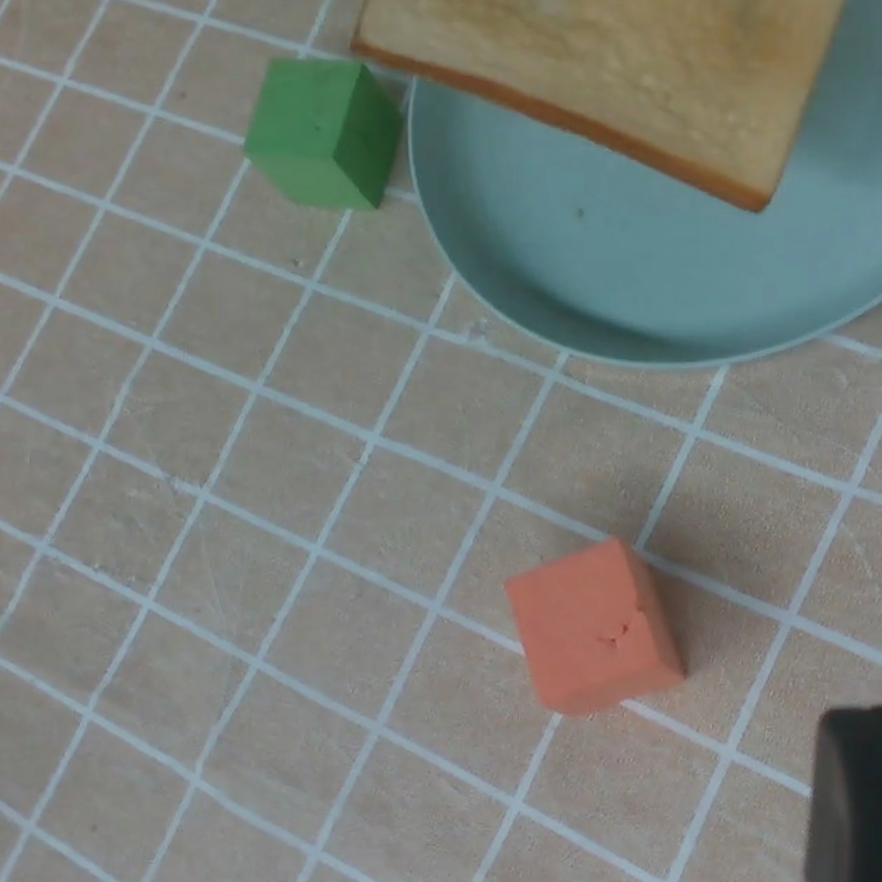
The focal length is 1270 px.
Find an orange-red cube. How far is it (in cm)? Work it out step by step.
Position in the image: (599, 644)
Endpoints: (568, 557), (618, 703)
Span in pixels = √((618 - 568)² + (703 - 557)²) = 154 px
Actual span ≈ 4.1 cm
Depth = focal length · actual span / span in pixels = 1270 · 4.1 / 154 = 33.8 cm
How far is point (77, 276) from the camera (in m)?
0.46
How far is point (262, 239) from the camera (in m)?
0.44
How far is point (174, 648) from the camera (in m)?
0.41
